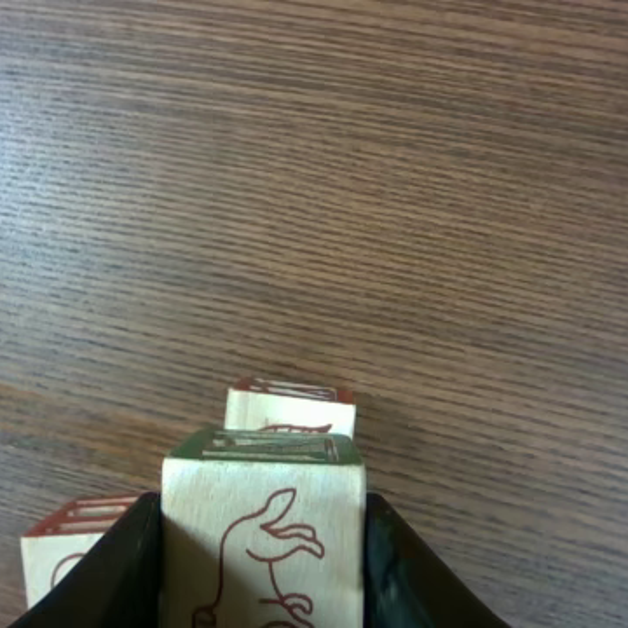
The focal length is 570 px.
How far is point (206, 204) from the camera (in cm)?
16.4
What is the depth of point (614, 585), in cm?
15.2
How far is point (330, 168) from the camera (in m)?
0.161
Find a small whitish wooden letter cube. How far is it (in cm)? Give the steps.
Location: (262, 496)
Edge pixels: (164, 528), (361, 528)
Apparent size = 361 - 164 = 197 px
Real size ≈ 2.9 cm
Depth = focal length * real size / apparent size = 570 * 2.9 / 197 = 8.4 cm
